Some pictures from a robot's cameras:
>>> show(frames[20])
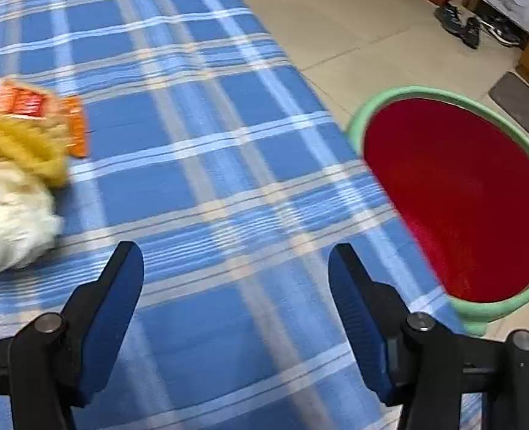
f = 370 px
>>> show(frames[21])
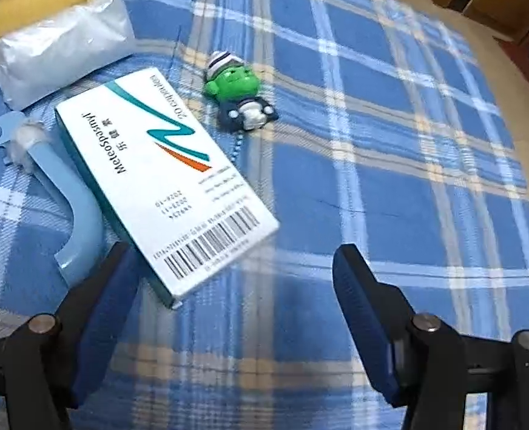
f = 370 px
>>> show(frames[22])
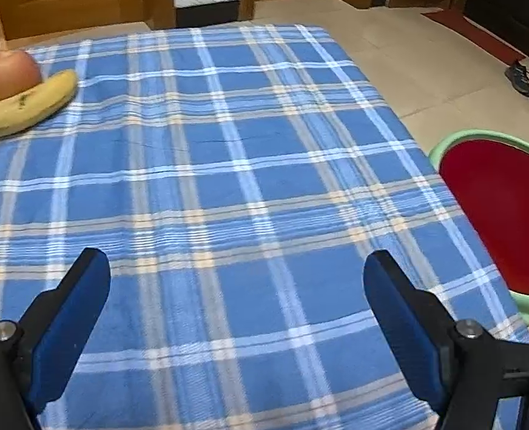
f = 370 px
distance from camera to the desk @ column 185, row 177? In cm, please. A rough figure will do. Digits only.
29
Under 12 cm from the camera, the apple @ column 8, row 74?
No.
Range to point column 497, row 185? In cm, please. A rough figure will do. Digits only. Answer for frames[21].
23
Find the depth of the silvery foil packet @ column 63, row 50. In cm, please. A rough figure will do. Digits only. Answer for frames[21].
13
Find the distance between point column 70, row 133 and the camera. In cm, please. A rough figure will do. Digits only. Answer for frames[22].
31
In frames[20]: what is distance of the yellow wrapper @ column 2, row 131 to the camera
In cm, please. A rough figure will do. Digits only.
15
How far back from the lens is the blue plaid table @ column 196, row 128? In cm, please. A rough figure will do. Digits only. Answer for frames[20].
24
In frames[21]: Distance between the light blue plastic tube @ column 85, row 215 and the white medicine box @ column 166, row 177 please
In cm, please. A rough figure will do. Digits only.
3
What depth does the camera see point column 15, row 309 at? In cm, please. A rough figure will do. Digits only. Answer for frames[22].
20
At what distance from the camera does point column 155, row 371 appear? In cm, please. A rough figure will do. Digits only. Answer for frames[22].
20
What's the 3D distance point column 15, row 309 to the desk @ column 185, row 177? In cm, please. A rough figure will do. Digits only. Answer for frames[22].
17
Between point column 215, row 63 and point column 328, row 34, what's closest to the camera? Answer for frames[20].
point column 215, row 63
